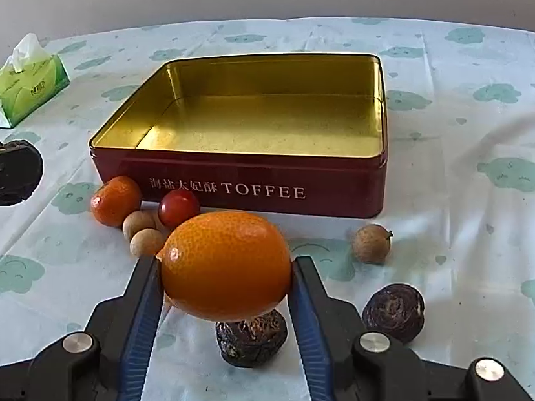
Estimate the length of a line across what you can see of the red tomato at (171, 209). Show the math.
Real size ≈ 3.1 cm
Endpoints: (159, 217), (195, 196)
Apparent size = √((195 − 159)² + (217 − 196)²) = 42 px
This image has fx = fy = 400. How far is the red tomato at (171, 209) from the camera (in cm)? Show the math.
Distance = focal length × real size / apparent size = 400 × 3.1 / 42 = 29.5 cm
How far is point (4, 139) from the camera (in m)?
0.49
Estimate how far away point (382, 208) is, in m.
0.28
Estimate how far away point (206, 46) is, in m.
0.62
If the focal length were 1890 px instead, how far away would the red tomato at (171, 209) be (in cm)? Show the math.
Distance = focal length × real size / apparent size = 1890 × 3.1 / 42 = 139.5 cm
